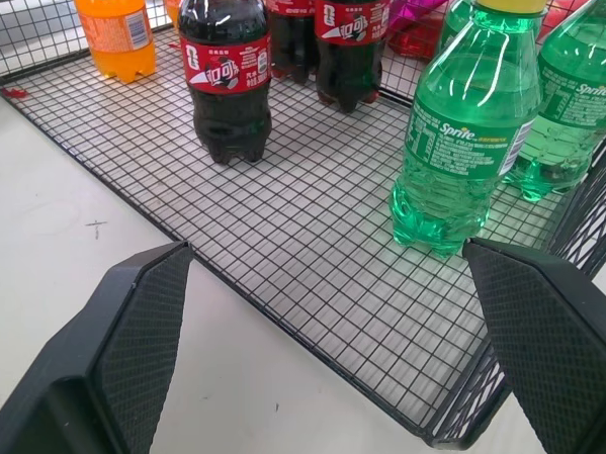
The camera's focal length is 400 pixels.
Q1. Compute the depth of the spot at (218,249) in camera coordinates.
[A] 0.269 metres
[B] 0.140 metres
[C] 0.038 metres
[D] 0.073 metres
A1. A

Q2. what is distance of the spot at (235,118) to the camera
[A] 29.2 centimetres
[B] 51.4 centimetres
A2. A

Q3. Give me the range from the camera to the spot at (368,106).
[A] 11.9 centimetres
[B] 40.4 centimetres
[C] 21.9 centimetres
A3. B

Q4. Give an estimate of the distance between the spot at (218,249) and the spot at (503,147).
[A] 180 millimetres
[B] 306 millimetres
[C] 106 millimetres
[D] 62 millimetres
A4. A

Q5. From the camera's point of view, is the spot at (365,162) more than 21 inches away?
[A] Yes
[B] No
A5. B

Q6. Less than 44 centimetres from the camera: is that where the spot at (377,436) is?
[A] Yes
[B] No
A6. A

